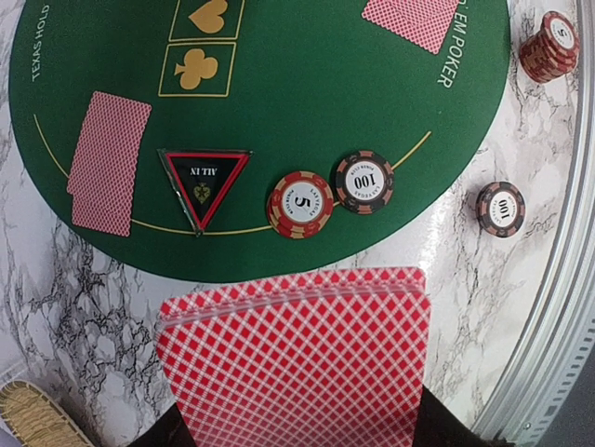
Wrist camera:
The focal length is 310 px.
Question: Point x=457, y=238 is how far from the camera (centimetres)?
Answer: 21.6

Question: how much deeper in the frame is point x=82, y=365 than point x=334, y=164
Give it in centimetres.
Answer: 3.4

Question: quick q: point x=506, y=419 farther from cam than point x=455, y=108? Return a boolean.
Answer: True

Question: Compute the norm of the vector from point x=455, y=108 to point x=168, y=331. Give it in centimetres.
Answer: 22.6

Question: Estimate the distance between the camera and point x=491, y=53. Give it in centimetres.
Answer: 19.1

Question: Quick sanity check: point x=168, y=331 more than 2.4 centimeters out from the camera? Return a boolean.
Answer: True

